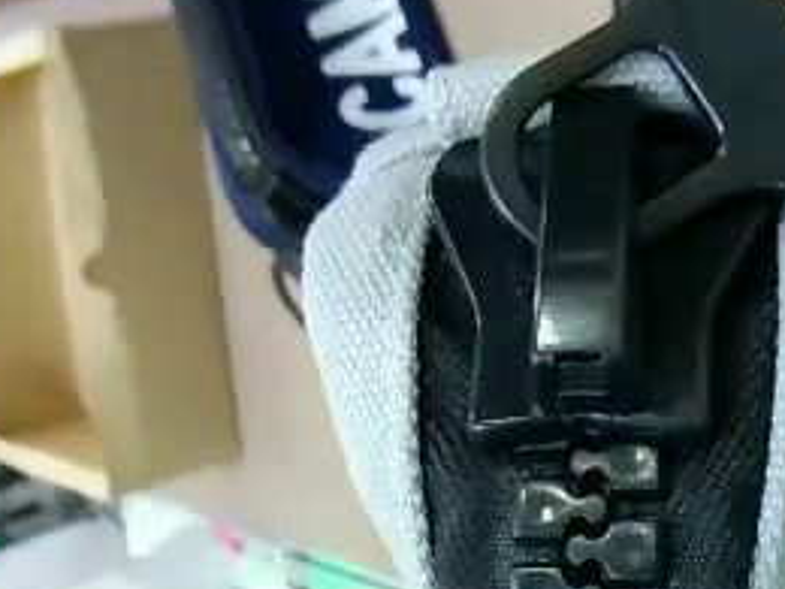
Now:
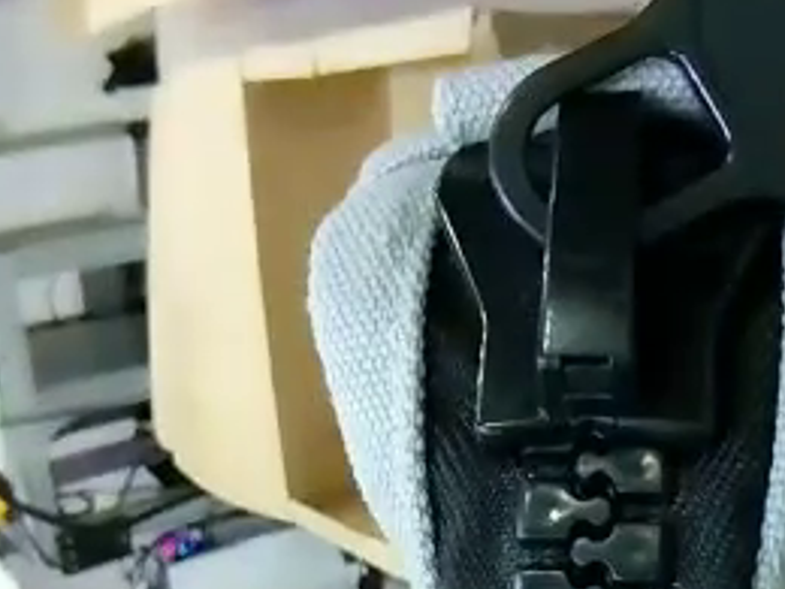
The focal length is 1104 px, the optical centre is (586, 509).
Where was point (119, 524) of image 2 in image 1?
out of view
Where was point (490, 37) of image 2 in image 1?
[59, 49]
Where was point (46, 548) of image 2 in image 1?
out of view
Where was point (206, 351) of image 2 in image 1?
out of view
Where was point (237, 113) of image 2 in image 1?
out of view
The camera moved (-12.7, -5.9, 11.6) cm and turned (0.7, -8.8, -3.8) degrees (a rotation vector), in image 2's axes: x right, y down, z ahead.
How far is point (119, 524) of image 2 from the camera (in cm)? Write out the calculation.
Same point in image 1: out of view, so can't triangulate
Depth by eye ≈ 209.3 cm
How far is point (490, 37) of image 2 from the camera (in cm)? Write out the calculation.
Same point in image 1: (59, 49)
Lens distortion: too large to triangulate
Depth by eye ≈ 36.3 cm
